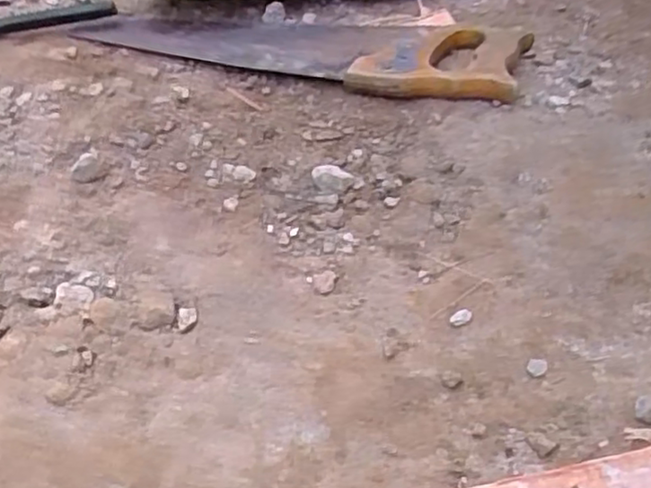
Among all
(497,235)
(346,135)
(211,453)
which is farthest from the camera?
(346,135)

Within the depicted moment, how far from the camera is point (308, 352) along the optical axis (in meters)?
0.52

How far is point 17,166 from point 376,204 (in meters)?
0.33

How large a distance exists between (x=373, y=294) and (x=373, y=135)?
0.18m

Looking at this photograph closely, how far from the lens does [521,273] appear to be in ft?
1.84

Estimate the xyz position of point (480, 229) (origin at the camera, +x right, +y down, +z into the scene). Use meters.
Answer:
(0.132, -0.013, 0.589)

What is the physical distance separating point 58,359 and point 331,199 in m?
0.26

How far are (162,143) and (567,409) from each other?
428 mm

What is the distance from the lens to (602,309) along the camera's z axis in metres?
0.54

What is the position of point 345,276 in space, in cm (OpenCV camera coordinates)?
(1.6, 2.6, 56.3)

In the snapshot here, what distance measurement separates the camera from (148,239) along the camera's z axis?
0.59m

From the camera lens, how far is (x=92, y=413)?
0.49 meters

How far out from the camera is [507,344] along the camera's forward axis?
1.713ft

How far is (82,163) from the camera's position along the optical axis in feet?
2.10

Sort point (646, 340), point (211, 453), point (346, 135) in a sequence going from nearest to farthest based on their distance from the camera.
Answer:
point (211, 453)
point (646, 340)
point (346, 135)

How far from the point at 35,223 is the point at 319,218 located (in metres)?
0.24

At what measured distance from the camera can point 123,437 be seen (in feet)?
1.57

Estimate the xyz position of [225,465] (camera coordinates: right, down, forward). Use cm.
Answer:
(-6.6, 14.7, 46.6)

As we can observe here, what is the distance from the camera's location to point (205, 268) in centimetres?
56.9

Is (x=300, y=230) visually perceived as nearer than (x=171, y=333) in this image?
No

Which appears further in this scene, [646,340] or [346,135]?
[346,135]

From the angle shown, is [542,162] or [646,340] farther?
[542,162]

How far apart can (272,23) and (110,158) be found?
0.26m
